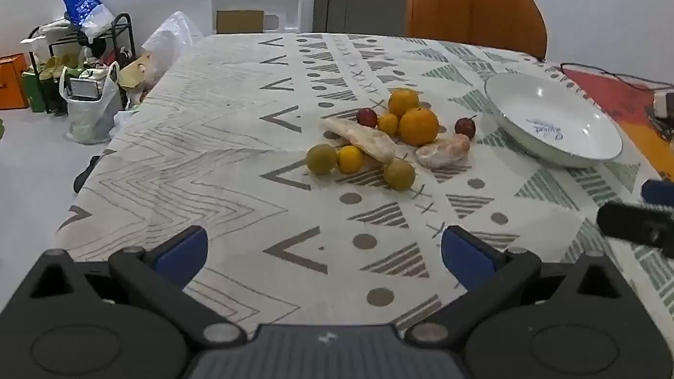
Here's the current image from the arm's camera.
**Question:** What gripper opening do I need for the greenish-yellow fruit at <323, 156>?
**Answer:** 0.028 metres

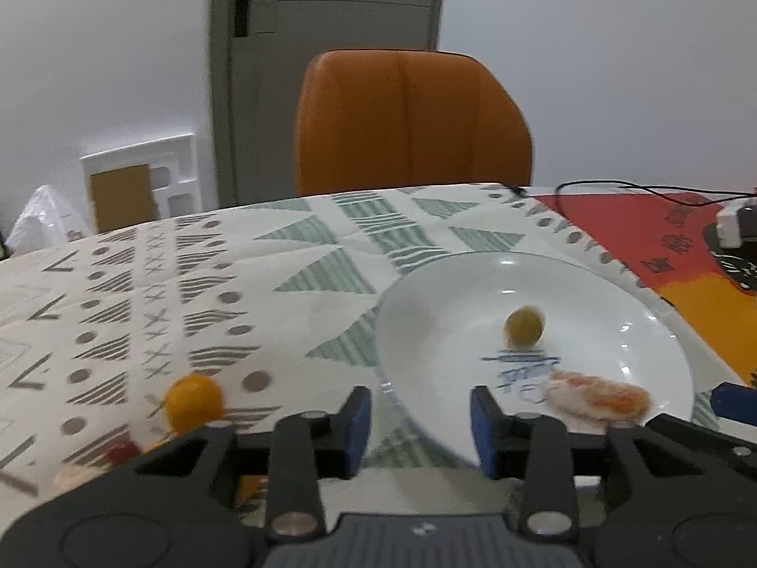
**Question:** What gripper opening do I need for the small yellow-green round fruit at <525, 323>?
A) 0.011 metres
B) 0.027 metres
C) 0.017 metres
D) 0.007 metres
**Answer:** B) 0.027 metres

